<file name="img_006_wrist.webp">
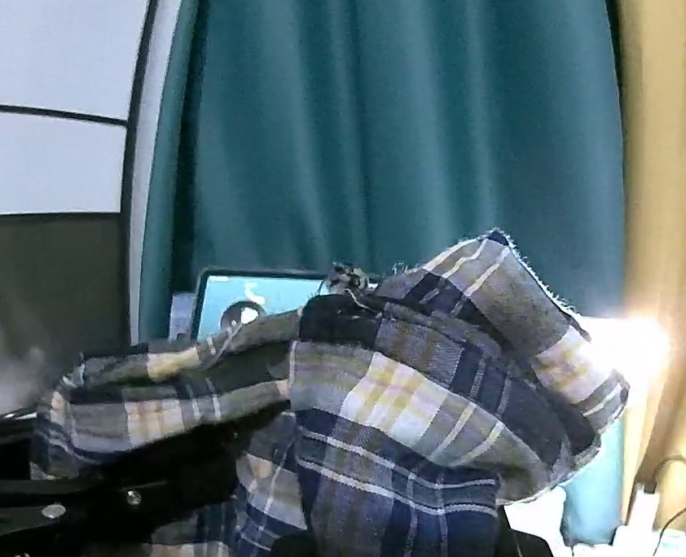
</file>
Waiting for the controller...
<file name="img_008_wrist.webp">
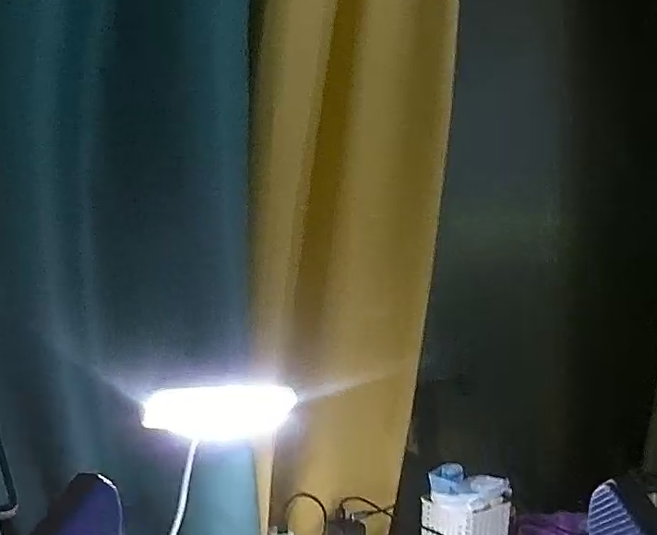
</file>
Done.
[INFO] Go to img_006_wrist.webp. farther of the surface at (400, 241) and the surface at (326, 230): The surface at (326, 230).
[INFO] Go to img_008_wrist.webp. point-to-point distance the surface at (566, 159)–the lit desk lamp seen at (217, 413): 72 cm.
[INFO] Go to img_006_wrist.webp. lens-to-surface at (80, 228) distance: 80 cm.
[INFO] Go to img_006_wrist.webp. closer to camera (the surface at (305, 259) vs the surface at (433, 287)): The surface at (433, 287).
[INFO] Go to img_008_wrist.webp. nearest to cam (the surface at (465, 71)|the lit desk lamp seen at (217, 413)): The lit desk lamp seen at (217, 413).
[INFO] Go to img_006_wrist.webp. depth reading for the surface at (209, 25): 68 cm.
